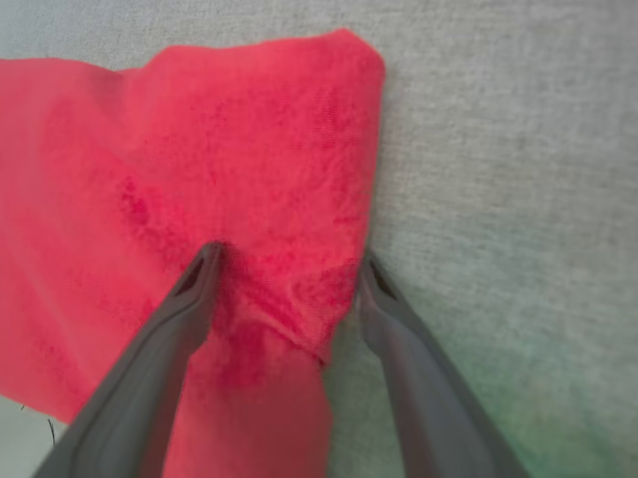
Quick one: depth of the spot at pixel (284, 247)? Reply in plain English.
Answer:
I'd say 105 mm.
Quick one: depth of the spot at pixel (385, 209)? Reply in plain English.
Answer:
I'd say 99 mm.
Quick one: depth of the spot at pixel (308, 28)? Reply in plain English.
Answer:
I'd say 112 mm.
Quick one: depth of the spot at pixel (564, 413)? Reply in plain English.
Answer:
I'd say 80 mm.
Quick one: depth of the spot at pixel (517, 229)? Reply in plain English.
Answer:
I'd say 86 mm.
Quick one: depth of the spot at pixel (575, 234)? Reply in plain English.
Answer:
I'd say 81 mm.
